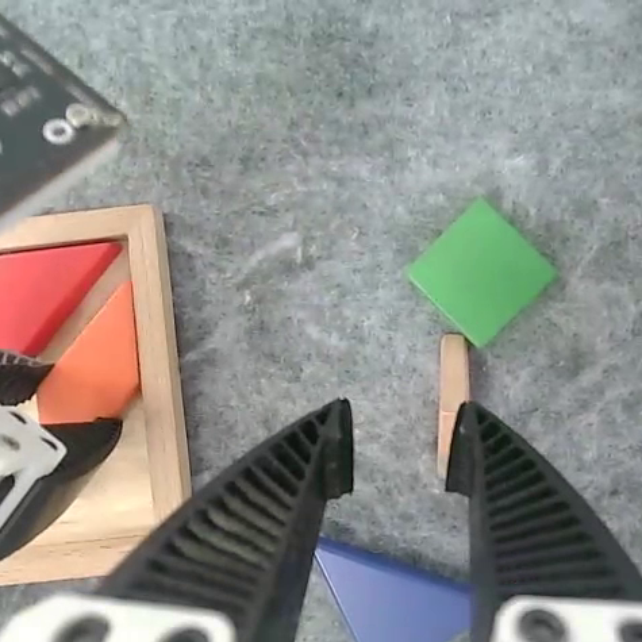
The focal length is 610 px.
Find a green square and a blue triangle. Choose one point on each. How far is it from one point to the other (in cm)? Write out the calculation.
Green square: pixel (483, 270), depth: about 19.8 cm
Blue triangle: pixel (395, 596), depth: about 19.6 cm
Offset in the image plane: about 10.8 cm
Depth offset = 19.8 - 19.6 = 0.2 cm
Distance = sqrt(offset in the image plane^2 + depth offset^2) = sqrt(10.8^2 + 0.2^2) = 10.8 cm
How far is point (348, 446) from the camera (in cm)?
12.3
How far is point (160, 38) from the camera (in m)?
0.22
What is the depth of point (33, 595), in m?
0.21
